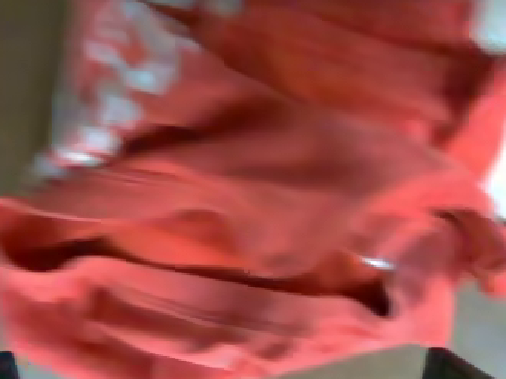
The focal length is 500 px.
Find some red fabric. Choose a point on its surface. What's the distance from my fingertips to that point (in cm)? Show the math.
Where the fingertips would meet: pixel (220, 376), depth ≈ 9.5 cm
Red fabric: pixel (184, 283), depth ≈ 21.7 cm
Ahead = object depth - fingertip depth = 21.7 - 9.5 = 12.2 cm
Right of the fingertips ≈ -1.7 cm
Down from the fingertips ≈ 0.2 cm
Straight-line distance = √(ahead² + right² + down²) = √(12.2² + (-1.7)² + 0.2²) = 12.3 cm
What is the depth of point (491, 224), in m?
0.208
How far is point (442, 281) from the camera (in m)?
0.227
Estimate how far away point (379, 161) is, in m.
0.190
